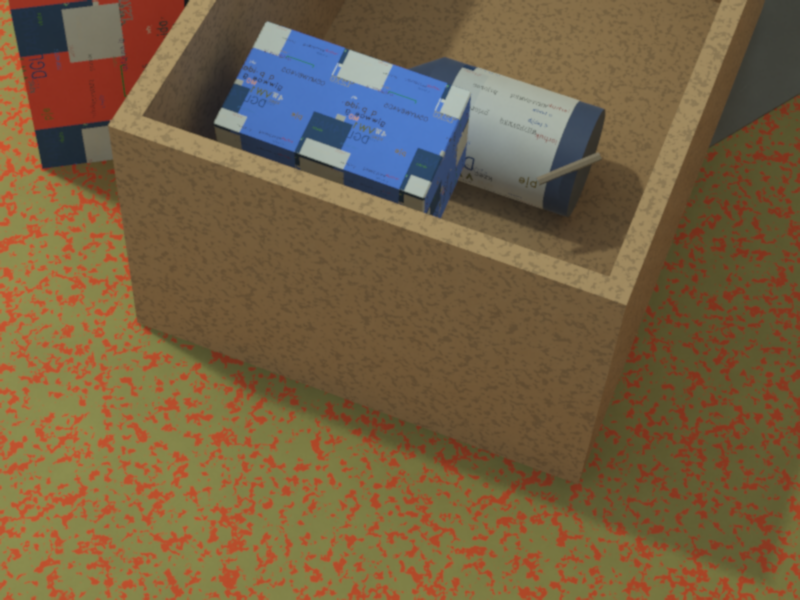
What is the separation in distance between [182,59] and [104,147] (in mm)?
179

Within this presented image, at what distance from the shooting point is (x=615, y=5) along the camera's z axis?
3.672ft

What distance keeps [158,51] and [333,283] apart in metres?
0.143

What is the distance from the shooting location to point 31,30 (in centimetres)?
93.4

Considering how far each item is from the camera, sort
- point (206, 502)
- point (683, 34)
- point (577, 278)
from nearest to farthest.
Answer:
point (577, 278)
point (206, 502)
point (683, 34)

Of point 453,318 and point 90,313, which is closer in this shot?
point 453,318

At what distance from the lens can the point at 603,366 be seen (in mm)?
829

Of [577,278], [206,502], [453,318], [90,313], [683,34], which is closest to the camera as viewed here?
[577,278]

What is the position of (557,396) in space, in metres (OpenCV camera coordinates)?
(0.078, 0.048, 0.865)

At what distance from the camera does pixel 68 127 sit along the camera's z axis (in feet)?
3.295

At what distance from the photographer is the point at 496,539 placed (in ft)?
2.974

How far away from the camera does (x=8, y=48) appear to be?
3.553 ft

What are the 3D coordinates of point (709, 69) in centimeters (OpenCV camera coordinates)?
(15.4, -11.5, 86.7)

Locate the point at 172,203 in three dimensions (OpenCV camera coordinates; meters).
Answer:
(-0.113, -0.048, 0.862)

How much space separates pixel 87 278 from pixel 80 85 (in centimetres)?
10.9

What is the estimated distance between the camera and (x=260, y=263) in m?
0.874

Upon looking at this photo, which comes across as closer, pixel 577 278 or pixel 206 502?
pixel 577 278

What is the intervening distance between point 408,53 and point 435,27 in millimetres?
28

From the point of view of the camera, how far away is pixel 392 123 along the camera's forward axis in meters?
0.883

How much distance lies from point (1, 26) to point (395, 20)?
9.75 inches

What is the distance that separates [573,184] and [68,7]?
0.292 m

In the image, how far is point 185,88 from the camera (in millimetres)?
880
